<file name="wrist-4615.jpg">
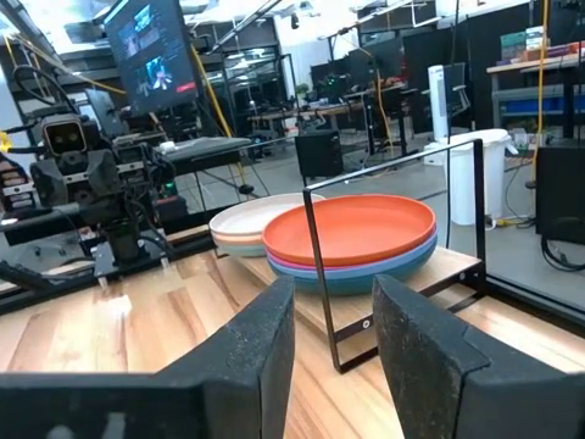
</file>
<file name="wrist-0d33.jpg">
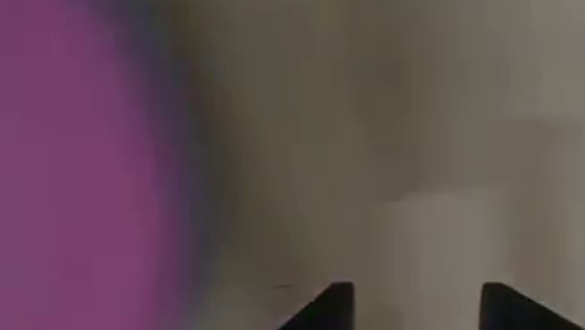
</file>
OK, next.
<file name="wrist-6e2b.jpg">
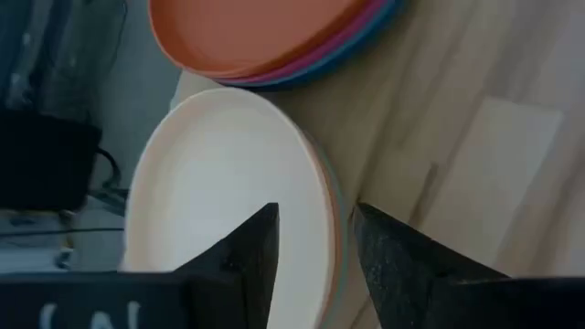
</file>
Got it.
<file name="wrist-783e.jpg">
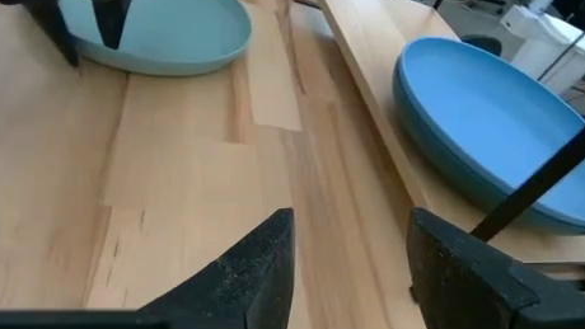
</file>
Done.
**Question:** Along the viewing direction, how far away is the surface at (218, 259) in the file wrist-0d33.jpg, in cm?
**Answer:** Estimated at 24.3 cm.

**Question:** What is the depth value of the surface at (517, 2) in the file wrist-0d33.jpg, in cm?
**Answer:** It's about 18.5 cm away.

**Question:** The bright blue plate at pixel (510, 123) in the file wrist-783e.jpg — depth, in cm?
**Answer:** Close to 35.4 cm.

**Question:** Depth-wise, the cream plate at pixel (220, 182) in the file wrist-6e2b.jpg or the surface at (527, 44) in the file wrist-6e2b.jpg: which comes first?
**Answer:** The nearer one is the surface at (527, 44) in the file wrist-6e2b.jpg.

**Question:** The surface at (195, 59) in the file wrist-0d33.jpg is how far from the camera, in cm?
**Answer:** 22.1 cm from the camera.

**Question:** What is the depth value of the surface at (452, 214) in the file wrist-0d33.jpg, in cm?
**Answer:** It's roughly 21.1 cm from the lens.

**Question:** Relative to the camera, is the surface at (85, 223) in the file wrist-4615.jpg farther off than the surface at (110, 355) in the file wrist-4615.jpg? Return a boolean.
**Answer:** True

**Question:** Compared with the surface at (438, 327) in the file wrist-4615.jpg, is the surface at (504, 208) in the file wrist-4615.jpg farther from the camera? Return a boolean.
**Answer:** True

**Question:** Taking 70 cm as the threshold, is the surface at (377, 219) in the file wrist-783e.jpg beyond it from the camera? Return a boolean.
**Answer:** False

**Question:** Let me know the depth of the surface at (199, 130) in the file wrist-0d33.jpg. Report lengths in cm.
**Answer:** About 22.9 cm.

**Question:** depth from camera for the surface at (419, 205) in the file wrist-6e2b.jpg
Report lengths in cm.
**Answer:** 19.4 cm or so.

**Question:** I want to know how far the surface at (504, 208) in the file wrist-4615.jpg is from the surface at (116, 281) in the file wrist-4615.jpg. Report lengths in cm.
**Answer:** They're about 270.9 cm apart.

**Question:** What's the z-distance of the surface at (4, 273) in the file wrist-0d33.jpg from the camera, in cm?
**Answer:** About 21.5 cm.

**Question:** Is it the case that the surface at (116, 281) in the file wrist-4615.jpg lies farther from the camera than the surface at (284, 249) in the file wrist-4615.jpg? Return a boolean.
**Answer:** True

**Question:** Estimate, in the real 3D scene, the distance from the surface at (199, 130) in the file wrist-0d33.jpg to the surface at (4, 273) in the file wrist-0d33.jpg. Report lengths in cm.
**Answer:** They're about 8.4 cm apart.

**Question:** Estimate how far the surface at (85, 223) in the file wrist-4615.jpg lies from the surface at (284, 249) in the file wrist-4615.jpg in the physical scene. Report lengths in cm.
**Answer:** About 41.0 cm, straight-line.

